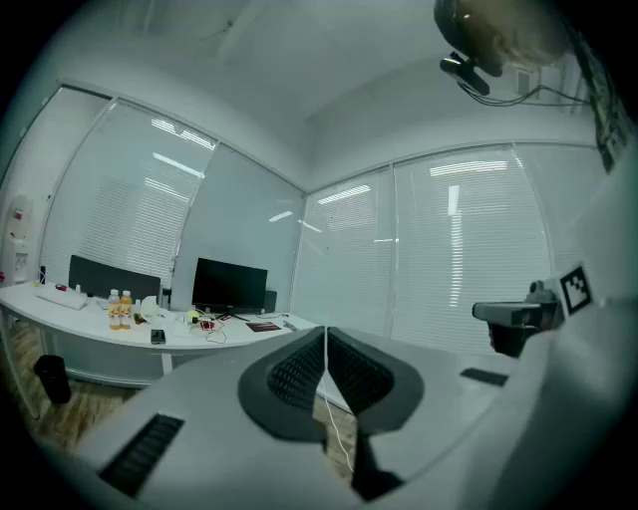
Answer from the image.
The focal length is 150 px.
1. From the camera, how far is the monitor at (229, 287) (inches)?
Around 44.7 inches.
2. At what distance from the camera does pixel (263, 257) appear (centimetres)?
Around 158.2 centimetres.
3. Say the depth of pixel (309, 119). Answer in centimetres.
Around 213.3 centimetres.
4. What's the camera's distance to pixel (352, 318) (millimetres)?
Around 1254 millimetres.
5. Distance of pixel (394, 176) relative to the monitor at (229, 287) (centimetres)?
Around 180.1 centimetres.
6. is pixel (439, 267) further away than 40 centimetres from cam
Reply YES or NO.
YES.
